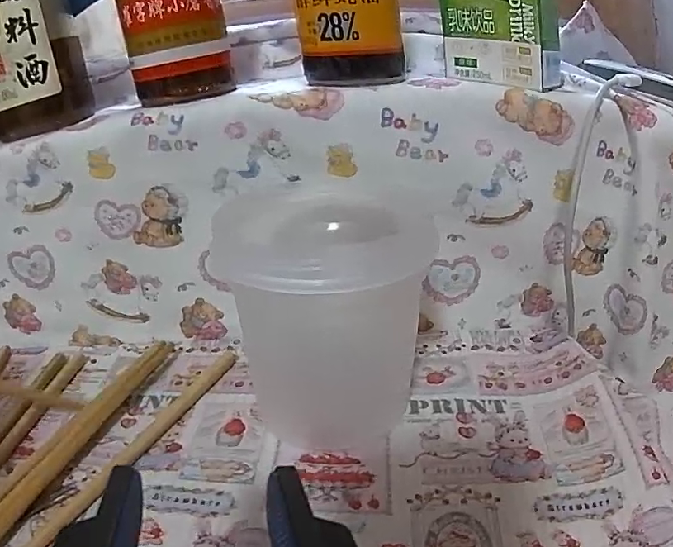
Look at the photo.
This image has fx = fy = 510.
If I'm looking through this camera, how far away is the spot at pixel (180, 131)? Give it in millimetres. about 251 millimetres
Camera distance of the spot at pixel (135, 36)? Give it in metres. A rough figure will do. about 0.25 metres
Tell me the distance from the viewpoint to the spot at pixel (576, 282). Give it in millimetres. about 296 millimetres
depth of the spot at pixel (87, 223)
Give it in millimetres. about 271 millimetres
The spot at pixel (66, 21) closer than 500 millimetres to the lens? yes
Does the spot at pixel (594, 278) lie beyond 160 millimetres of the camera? yes
